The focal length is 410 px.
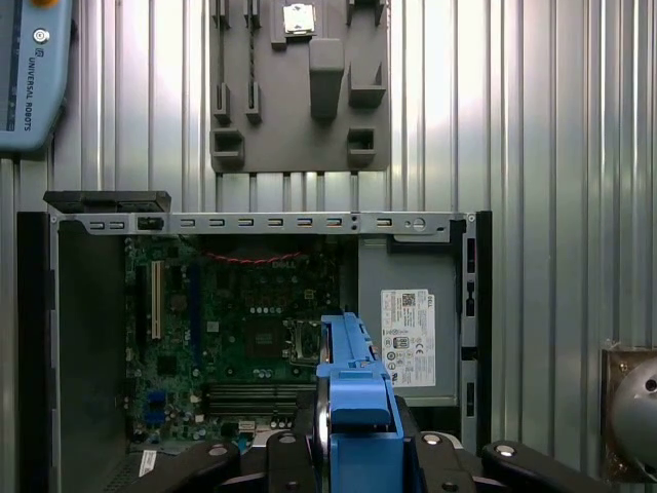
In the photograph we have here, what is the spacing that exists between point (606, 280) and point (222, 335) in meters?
0.461

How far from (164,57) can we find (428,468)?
0.520 m

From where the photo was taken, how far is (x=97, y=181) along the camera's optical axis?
0.474m

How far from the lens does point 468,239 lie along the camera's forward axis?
313 mm

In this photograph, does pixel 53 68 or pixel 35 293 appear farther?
pixel 53 68

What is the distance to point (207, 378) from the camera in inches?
18.06

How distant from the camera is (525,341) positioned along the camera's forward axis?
1.590 ft

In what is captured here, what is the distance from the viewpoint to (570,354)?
19.14 inches

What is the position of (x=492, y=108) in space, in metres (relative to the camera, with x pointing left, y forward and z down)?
(-0.196, 0.483, -0.172)

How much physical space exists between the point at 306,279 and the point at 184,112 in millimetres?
245

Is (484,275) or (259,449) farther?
(484,275)

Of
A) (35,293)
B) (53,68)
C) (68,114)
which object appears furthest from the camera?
(68,114)

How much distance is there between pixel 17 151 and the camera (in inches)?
17.60

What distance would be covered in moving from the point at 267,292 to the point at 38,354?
0.219 meters

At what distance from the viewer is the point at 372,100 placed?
1.501 ft

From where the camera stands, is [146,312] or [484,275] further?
[146,312]

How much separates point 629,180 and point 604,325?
17.8 cm

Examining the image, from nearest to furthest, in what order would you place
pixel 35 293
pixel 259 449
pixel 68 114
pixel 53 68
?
pixel 259 449
pixel 35 293
pixel 53 68
pixel 68 114

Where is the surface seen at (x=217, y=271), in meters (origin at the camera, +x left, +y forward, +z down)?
(0.126, 0.459, 0.022)

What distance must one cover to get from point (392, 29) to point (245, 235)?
0.334 m

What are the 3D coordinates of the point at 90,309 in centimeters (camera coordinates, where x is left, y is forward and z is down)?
(21.9, 37.1, 5.3)

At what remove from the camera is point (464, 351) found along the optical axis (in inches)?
12.36

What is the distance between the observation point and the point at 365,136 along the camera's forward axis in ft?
1.465
